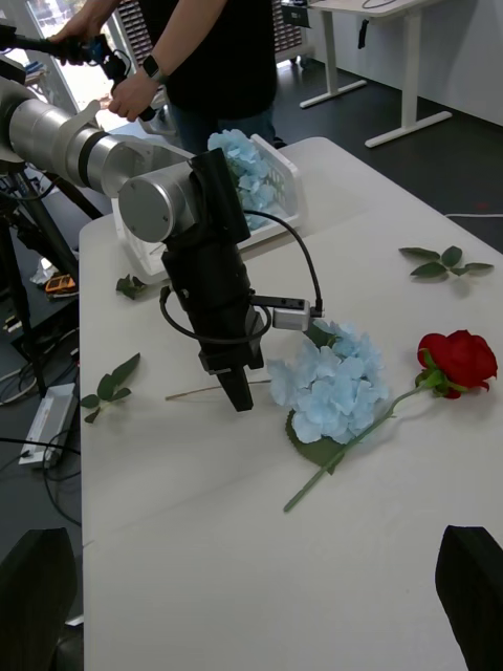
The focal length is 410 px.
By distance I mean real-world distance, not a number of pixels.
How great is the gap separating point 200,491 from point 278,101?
3.820 m

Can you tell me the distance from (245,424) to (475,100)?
2.774m

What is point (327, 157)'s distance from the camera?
1.050 metres

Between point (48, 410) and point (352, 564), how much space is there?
1.514 m

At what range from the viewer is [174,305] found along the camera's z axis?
30.62 inches

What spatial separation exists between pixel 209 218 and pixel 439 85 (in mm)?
2976

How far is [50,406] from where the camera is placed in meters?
1.647

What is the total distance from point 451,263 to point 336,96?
3.242 metres

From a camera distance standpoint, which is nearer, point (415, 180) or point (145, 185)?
point (145, 185)

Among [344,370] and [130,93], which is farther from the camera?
[130,93]

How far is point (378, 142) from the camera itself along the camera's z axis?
8.474 ft

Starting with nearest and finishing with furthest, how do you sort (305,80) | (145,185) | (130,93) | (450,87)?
(145,185)
(130,93)
(450,87)
(305,80)

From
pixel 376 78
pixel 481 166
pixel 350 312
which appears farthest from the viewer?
pixel 376 78

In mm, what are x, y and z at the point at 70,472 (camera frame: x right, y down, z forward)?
(-641, 494, 1494)

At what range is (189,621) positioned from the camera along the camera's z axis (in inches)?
16.31

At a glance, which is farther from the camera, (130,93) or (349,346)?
(130,93)

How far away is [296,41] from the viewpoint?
4.029 meters

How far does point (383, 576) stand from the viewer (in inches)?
15.82

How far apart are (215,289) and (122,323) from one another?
0.391 meters

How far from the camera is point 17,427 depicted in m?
1.721

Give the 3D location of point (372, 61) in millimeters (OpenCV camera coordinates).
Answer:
(987, -2159, 3189)

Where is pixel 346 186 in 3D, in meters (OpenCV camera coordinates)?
(0.226, -0.342, 0.929)

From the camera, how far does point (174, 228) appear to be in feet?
1.373
